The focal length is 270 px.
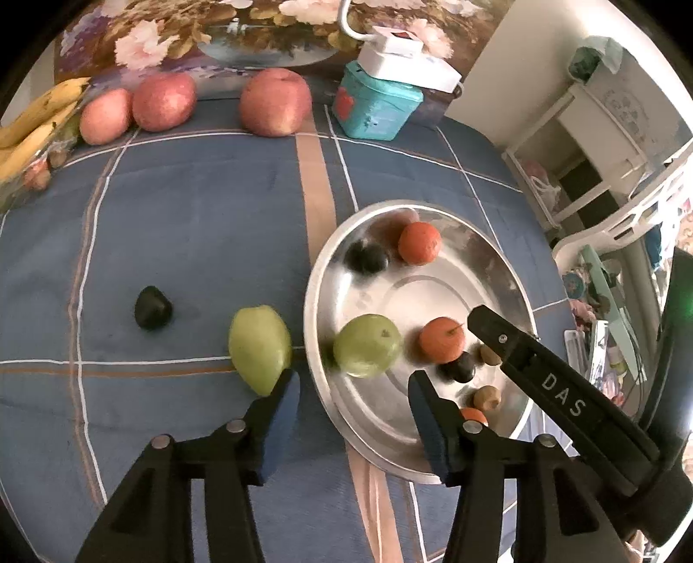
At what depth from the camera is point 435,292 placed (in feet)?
0.763

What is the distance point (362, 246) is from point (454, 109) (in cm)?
42.1

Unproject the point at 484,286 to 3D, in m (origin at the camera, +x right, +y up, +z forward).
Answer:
(0.138, 0.019, 0.251)

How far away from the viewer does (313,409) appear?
0.539 feet

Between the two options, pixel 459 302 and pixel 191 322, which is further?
pixel 459 302

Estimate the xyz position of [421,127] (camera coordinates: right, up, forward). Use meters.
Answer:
(0.110, 0.275, 0.336)

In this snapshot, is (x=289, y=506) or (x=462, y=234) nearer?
(x=289, y=506)

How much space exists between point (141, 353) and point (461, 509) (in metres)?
0.186

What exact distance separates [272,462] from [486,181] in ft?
1.439

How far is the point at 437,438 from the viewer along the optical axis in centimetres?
7.4

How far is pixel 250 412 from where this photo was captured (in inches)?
3.19

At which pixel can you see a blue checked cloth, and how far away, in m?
(195, 225), 0.171 m

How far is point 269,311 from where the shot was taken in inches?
5.85

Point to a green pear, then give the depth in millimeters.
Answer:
(367, 345), 146 millimeters

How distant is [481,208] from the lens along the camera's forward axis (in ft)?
1.021

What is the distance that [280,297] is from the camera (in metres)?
0.179

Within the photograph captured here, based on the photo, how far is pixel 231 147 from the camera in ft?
0.666

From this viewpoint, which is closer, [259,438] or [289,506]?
[259,438]

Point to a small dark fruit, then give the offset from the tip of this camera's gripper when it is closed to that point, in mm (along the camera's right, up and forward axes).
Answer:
[152, 307], offset (-122, 33, 0)

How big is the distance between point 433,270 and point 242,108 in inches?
9.69
